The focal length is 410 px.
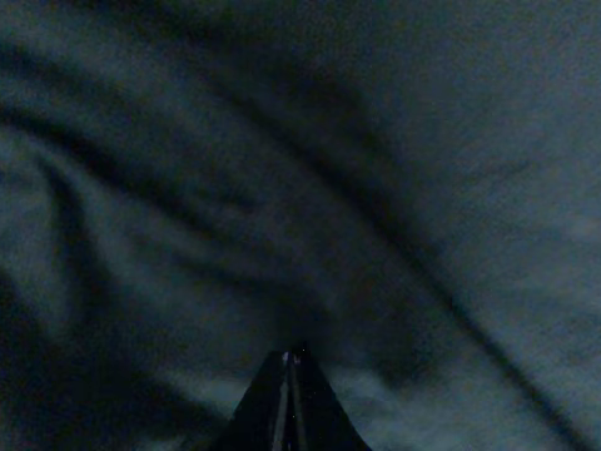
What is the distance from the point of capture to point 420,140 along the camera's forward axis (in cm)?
9.6

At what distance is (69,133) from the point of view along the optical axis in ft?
0.328

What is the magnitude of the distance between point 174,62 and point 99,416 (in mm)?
95

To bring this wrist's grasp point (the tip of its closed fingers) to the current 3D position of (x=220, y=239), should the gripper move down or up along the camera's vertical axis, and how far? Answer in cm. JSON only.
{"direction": "up", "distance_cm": 3.1}

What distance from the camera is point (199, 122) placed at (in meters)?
0.098

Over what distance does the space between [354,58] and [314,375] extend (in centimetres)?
7.1

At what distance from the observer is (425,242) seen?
0.099 meters

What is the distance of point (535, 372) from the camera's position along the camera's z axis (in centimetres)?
10.1

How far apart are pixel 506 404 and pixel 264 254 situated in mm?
71

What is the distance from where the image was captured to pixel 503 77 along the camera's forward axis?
9.4cm

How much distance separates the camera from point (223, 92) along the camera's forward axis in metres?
0.097

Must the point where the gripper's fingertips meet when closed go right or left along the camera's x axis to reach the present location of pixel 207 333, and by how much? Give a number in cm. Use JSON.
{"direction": "left", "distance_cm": 2.1}

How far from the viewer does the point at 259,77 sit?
97 mm

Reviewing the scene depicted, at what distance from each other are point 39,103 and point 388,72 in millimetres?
87

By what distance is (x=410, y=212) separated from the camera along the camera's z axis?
3.88 inches

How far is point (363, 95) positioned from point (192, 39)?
0.142ft

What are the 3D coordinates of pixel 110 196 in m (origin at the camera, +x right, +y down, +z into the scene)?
(-0.048, -0.007, 0.101)

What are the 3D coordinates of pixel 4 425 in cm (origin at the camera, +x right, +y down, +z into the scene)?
(-8.2, 5.5, 10.9)

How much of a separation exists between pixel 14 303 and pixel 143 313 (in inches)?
1.42

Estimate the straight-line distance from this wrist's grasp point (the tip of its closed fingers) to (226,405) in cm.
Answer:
2.3

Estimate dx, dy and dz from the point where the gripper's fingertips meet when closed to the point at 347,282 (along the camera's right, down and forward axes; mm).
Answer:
(15, -20, 6)

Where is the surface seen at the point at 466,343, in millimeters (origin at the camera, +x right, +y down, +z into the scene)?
(41, 29, 101)
